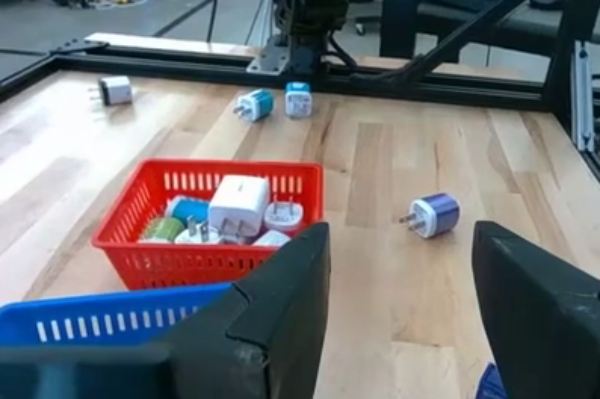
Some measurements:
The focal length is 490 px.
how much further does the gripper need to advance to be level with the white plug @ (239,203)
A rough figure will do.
243mm
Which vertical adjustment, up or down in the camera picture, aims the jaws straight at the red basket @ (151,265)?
down
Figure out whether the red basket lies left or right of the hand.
left
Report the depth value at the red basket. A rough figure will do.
339mm
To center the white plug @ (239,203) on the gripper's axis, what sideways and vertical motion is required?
left 103mm, then down 106mm
